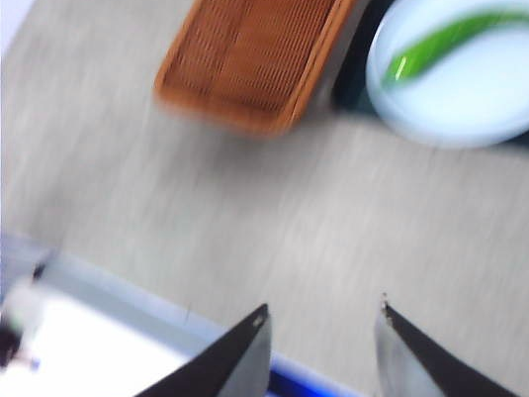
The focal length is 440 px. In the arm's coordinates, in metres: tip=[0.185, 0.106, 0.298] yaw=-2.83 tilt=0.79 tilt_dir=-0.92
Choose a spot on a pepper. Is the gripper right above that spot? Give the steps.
Pepper: at (465, 34)
Where the gripper would land: (431, 381)
Error right in the picture ≈ 0.059 m
Error up in the picture ≈ 0.313 m
Picture right, in the arm's axes = (cos(yaw), sin(yaw)) = (cos(-2.83), sin(-2.83)) = (-0.952, -0.307)
Picture up, in the arm's axes = (-sin(yaw), cos(yaw)) = (0.307, -0.952)
Move = error right * picture right + error up * picture up = 0.059 * (-0.952, -0.307) + 0.313 * (0.307, -0.952) = (0.040, -0.316) m
Target = tip + move = (0.185, 0.106) + (0.040, -0.316) = (0.225, -0.210) m
Length of the move = sqrt(0.040^2 + (-0.316)^2) = 0.319 m
Lined up (within 0.02 m)? 0.319 >= 0.02, so no
